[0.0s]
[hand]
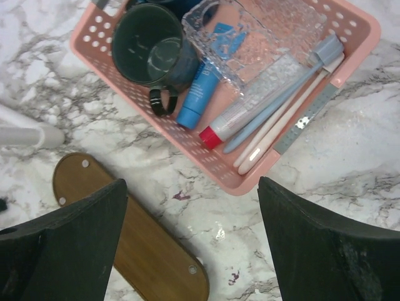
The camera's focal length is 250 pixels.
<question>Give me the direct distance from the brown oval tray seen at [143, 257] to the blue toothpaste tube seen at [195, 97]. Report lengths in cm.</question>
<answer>23.4 centimetres</answer>
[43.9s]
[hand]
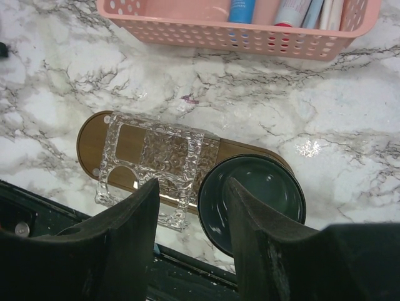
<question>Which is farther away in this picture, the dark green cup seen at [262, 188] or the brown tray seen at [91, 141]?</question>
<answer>The brown tray</answer>
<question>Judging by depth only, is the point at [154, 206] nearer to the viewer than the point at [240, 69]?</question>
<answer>Yes</answer>
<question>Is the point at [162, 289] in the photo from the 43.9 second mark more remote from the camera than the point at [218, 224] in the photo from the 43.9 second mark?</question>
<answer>Yes</answer>
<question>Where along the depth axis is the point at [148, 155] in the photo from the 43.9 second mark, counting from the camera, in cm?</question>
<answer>23.8 centimetres</answer>
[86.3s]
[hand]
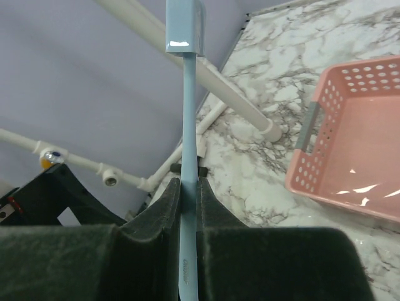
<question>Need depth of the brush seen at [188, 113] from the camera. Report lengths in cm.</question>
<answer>12.7 centimetres</answer>
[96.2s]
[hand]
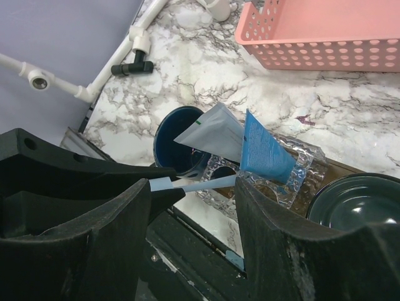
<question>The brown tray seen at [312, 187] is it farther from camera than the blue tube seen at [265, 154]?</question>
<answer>Yes</answer>
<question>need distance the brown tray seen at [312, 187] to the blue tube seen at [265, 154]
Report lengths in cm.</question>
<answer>8.9 centimetres</answer>
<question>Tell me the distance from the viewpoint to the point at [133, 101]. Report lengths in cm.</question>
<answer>56.0 centimetres</answer>
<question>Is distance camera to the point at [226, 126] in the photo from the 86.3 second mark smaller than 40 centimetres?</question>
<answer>No</answer>
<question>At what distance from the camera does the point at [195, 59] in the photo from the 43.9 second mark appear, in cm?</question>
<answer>34.4 centimetres</answer>
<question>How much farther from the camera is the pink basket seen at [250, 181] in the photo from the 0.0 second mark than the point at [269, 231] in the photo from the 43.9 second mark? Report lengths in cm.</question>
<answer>17.8 centimetres</answer>
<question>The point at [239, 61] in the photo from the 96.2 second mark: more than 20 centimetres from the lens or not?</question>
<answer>Yes</answer>
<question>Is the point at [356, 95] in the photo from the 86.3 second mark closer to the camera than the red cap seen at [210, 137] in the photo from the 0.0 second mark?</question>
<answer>No</answer>
